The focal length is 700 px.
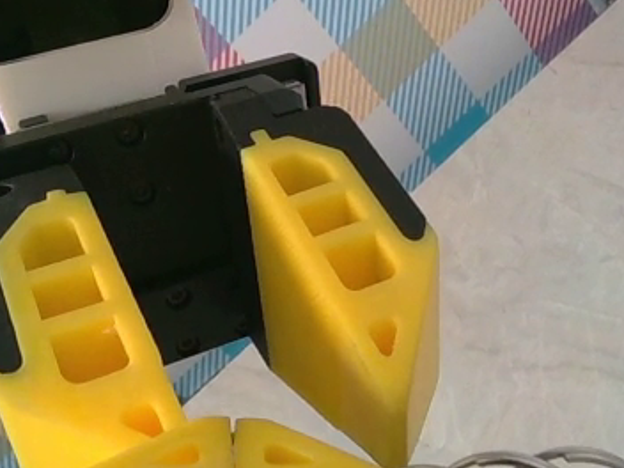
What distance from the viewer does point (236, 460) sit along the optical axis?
3.09 inches

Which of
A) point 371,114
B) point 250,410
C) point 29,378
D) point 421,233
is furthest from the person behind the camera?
point 371,114

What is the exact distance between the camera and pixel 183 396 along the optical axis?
2.824 ft

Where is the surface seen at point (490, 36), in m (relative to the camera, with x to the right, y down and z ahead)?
(0.206, -0.231, 0.831)

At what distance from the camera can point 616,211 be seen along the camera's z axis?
60.3 centimetres

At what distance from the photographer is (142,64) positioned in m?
0.152

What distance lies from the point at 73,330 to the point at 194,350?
70 mm

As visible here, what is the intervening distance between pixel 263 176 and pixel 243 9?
62.7cm

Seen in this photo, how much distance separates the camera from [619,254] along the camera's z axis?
1.880 ft

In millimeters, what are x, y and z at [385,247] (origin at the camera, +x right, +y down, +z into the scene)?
(13, 2, 127)

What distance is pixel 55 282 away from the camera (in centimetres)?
11.4

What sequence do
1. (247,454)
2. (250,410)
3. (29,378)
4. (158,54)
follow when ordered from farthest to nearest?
(250,410) → (158,54) → (29,378) → (247,454)

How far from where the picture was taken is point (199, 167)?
0.159m

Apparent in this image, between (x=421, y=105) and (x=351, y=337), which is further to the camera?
(x=421, y=105)

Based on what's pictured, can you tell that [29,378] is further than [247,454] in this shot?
Yes

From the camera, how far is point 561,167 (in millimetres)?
675

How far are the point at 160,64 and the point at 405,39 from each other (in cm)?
68.0

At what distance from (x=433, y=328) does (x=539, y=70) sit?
0.819 metres

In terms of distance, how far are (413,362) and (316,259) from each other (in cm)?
2.5

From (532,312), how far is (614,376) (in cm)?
9.0

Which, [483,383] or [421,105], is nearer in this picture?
[483,383]

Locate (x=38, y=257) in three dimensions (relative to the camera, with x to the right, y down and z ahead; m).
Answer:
(-0.050, 0.004, 0.123)

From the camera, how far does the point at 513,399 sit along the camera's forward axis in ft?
1.795
